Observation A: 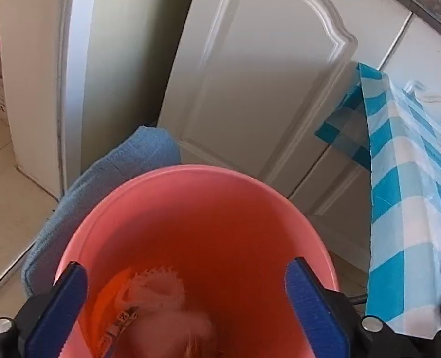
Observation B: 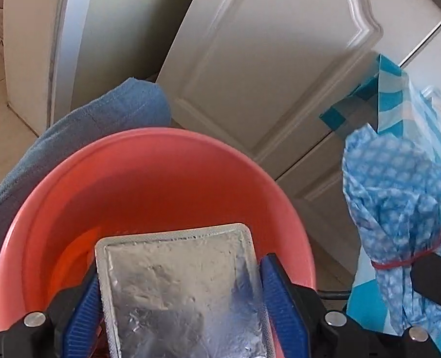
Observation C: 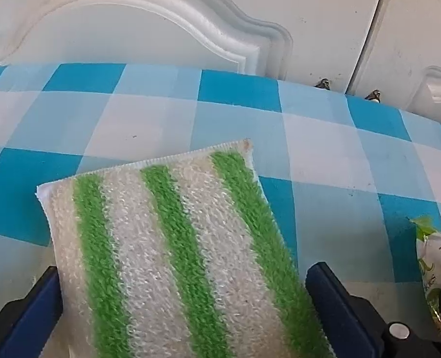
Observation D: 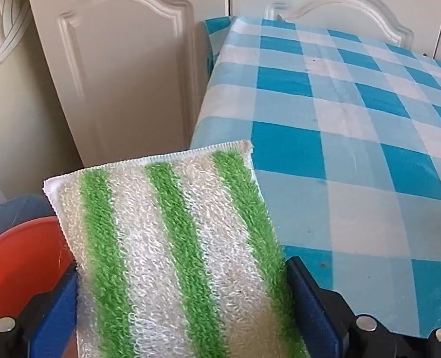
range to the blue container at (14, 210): 31.6 centimeters.
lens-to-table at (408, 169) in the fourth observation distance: 21.2 centimeters.
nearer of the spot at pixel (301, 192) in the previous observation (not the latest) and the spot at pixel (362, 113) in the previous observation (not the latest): The spot at pixel (301, 192) in the previous observation (not the latest).
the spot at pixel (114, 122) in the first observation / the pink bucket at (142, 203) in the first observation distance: 56.5 centimeters.
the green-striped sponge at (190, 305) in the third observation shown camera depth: 9.2 centimeters.
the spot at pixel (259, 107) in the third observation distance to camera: 19.4 centimeters.
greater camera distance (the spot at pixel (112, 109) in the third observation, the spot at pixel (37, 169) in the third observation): The spot at pixel (112, 109) in the third observation.
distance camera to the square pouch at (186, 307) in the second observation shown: 10.2 centimeters.
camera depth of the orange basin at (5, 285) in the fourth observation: 25.4 centimeters.
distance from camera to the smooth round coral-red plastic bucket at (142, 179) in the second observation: 25.1 centimeters.
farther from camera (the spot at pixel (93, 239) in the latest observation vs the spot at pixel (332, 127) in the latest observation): The spot at pixel (332, 127) in the latest observation.
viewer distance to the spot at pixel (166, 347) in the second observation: 9.3 centimeters.
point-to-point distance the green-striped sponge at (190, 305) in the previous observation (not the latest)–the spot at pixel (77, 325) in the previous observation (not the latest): 4.0 centimeters.
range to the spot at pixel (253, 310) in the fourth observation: 9.8 centimeters.
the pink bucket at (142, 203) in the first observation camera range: 24.7 centimeters.
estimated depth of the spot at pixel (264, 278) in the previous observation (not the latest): 10.3 centimeters.
